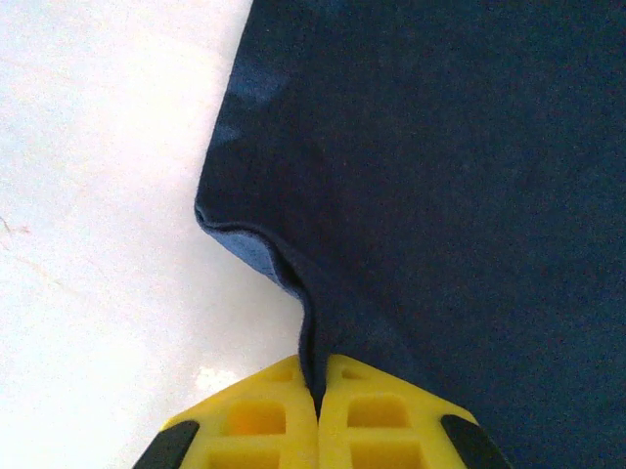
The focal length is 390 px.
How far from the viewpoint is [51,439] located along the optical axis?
0.141 m

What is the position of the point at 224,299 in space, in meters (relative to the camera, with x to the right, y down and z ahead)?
(-0.033, 0.024, 0.144)

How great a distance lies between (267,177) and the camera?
139 mm

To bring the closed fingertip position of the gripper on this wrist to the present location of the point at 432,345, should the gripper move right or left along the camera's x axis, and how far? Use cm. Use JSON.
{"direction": "right", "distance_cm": 4.8}

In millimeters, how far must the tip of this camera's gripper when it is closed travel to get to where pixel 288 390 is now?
22

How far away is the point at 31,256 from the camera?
0.131 m

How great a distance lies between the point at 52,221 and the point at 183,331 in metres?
0.059

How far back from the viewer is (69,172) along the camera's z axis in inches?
5.06

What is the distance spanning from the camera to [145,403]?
145 mm

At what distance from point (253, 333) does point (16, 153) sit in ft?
0.333

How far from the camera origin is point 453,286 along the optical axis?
0.157 meters

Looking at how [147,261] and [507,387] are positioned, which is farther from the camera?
[507,387]

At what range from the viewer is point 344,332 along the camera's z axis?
14.1 centimetres

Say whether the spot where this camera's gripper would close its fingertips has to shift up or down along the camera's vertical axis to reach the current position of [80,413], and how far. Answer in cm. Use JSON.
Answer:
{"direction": "down", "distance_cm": 3.2}

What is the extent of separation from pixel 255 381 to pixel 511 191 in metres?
0.131

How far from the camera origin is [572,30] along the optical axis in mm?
154

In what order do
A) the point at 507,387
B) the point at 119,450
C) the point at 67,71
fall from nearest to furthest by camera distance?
the point at 67,71, the point at 119,450, the point at 507,387

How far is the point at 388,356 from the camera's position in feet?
0.496

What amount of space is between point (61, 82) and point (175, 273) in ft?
0.240

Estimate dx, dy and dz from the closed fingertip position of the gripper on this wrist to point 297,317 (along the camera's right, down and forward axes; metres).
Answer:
(-0.008, -0.003, 0.055)

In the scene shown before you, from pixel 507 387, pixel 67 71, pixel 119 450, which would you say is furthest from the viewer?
pixel 507 387

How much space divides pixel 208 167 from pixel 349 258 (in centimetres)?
6.2

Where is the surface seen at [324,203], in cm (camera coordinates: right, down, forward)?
(0.4, -1.1, 14.5)

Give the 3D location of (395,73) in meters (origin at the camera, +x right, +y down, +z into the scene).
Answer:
(0.031, -0.060, 0.144)

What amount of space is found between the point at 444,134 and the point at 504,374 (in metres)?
0.106

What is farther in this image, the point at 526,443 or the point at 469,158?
the point at 526,443
